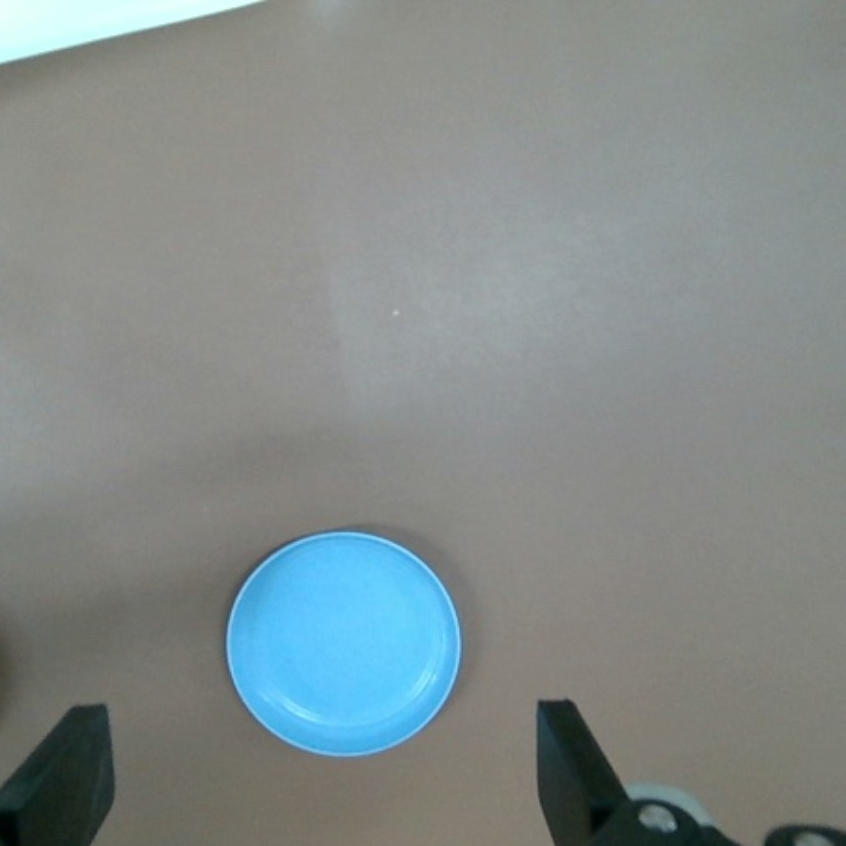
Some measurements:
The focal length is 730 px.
the blue plate depth - 62.2 cm
object width the blue plate - 19.7 cm
